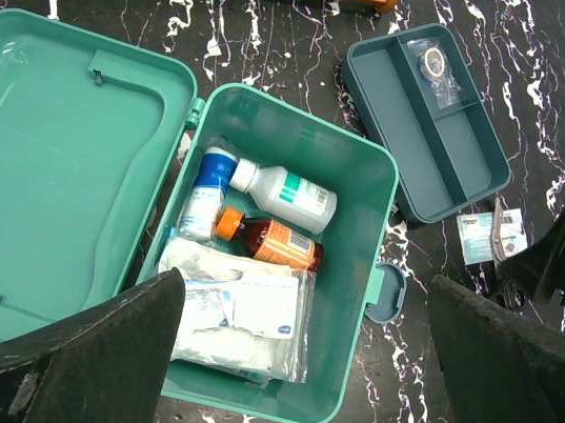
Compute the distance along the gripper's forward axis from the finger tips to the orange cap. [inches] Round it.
6
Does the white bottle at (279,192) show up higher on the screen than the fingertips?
yes
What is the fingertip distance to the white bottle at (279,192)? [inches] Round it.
9
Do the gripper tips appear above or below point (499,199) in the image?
below
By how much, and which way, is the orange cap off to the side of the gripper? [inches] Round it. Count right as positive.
-3
